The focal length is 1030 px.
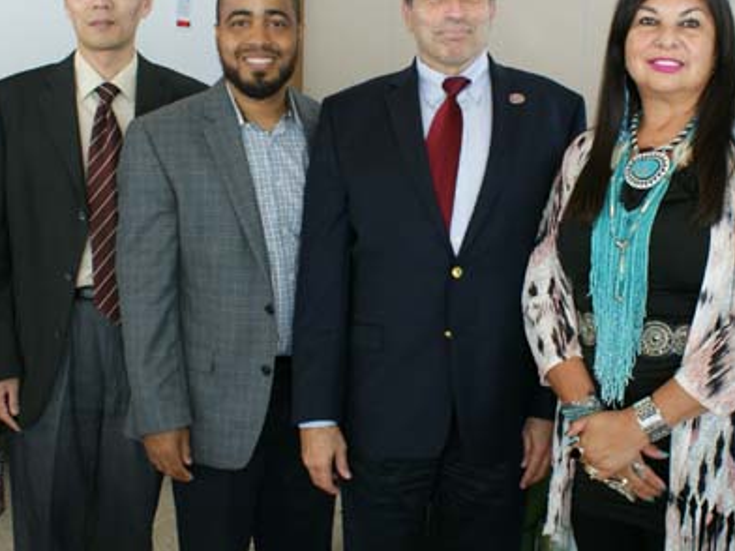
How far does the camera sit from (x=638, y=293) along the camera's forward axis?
1917 mm

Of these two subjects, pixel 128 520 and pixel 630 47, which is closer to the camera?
pixel 630 47

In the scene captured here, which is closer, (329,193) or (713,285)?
(713,285)

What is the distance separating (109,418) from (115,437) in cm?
5

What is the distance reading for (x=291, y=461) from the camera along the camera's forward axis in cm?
251

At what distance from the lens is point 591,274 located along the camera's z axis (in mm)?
1989

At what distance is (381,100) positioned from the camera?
7.49 feet

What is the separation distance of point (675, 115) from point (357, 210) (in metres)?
0.69

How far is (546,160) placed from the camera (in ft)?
7.30

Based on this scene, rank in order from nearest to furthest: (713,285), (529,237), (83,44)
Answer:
(713,285), (529,237), (83,44)

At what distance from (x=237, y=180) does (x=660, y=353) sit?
1016 millimetres

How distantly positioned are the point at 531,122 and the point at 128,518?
4.74ft

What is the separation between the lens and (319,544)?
257 cm

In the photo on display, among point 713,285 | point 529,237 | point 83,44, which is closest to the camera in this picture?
point 713,285

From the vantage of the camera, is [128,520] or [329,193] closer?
[329,193]

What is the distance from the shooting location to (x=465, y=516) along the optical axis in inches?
89.2

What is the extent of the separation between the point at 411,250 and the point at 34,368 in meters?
0.99

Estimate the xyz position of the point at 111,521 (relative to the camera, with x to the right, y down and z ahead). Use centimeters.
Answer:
(-66, 64, 270)

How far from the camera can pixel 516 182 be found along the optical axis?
86.1 inches

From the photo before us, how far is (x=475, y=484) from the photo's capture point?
2.25m

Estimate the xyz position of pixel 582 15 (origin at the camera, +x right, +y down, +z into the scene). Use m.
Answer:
(1.90, -2.30, 8.99)

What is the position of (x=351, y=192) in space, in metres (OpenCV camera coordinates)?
(-0.03, -0.18, 2.23)

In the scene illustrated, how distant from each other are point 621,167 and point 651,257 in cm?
21
